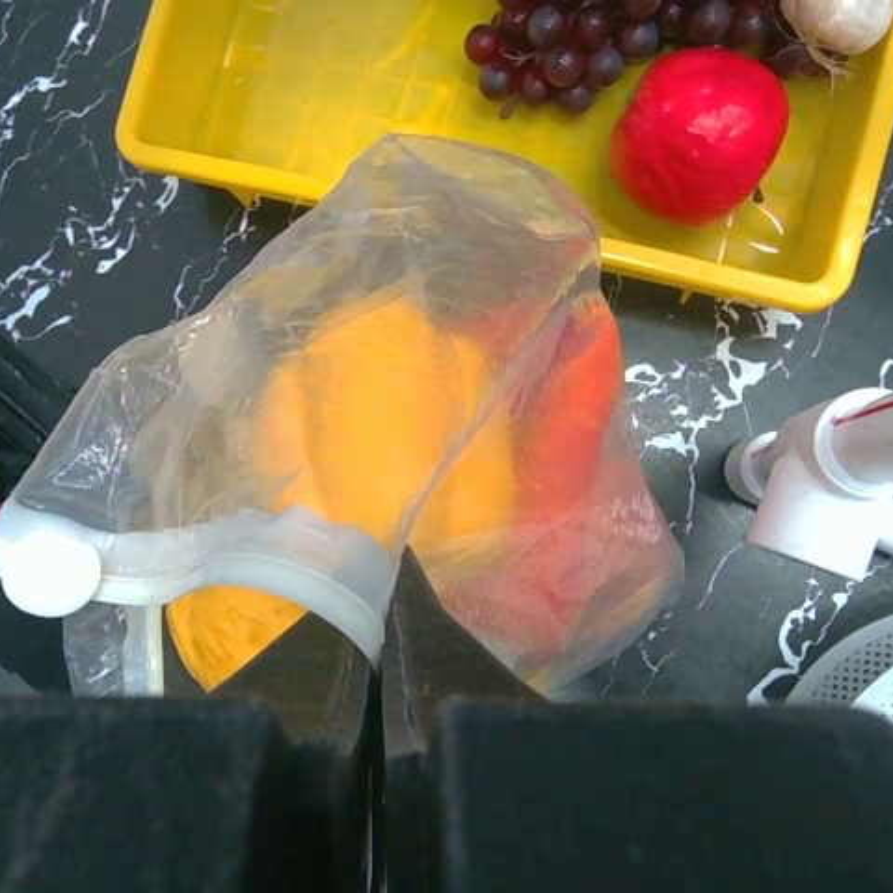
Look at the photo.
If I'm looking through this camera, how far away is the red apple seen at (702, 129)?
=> 35.6 cm
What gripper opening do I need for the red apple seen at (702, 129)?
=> 6.8 cm
